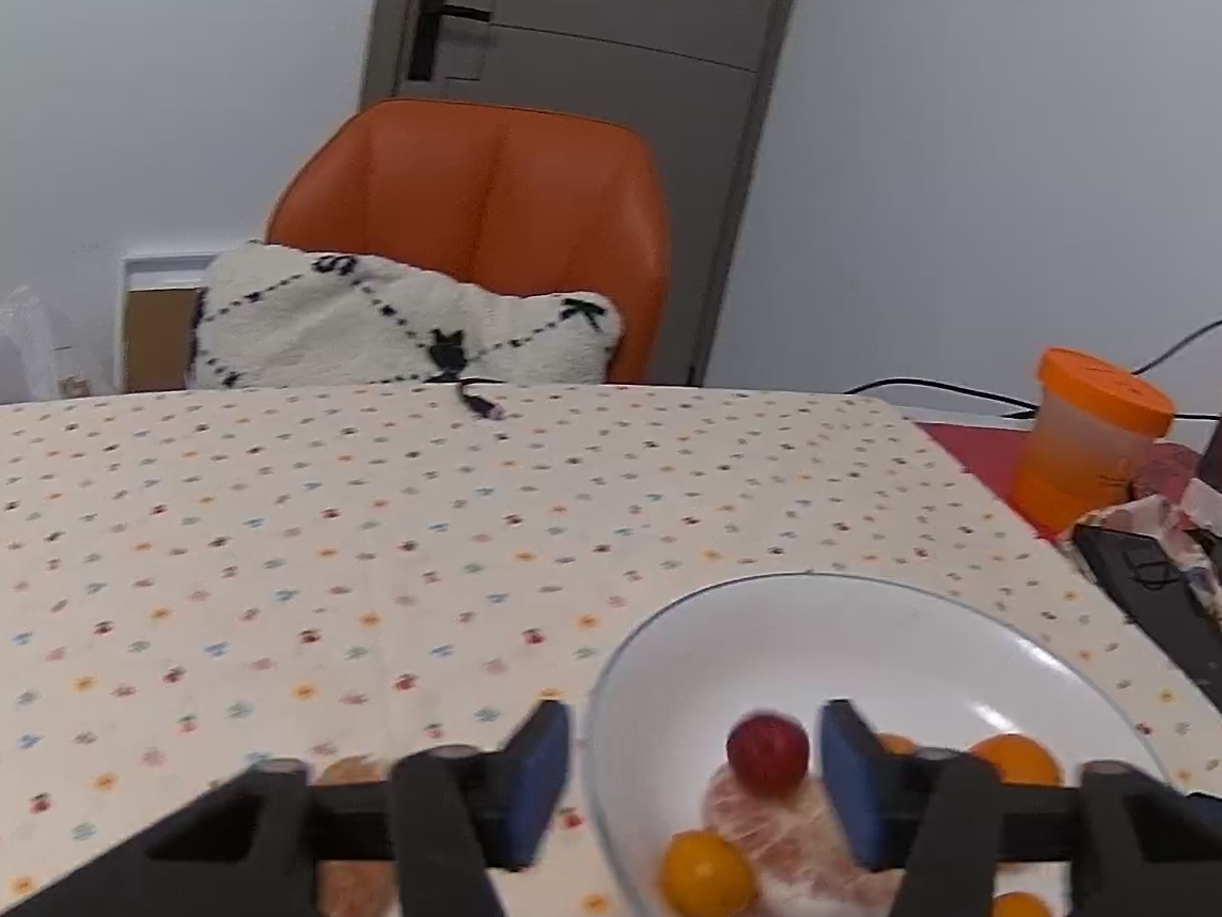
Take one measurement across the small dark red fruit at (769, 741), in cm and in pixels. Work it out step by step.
Physical size ~ 2.4 cm
Edges: (762, 795), (773, 713)
Size in pixels = sqrt((773 - 762)**2 + (795 - 713)**2) = 83 px
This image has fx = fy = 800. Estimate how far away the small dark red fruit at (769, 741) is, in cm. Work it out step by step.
Depth = focal length * physical size / size in pixels = 800 * 2.4 / 83 = 23.1 cm
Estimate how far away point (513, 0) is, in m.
1.28
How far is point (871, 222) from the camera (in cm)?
133.2
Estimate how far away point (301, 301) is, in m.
0.70
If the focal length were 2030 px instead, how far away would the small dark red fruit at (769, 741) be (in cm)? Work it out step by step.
Depth = focal length * physical size / size in pixels = 2030 * 2.4 / 83 = 58.7 cm
